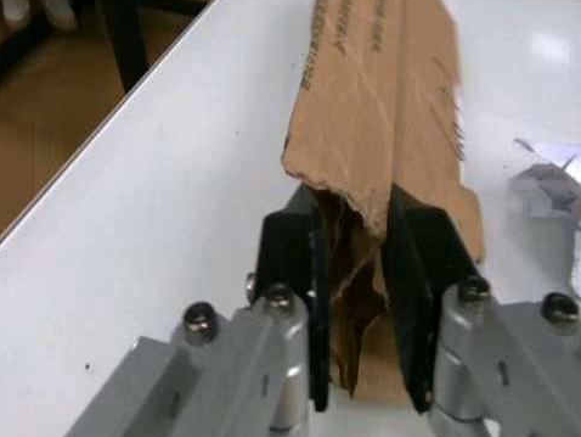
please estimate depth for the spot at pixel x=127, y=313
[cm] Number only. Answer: 15.3
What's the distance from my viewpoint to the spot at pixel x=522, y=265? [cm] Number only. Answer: 15.9
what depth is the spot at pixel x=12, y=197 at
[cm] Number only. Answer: 123.2
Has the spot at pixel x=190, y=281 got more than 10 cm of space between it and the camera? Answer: yes
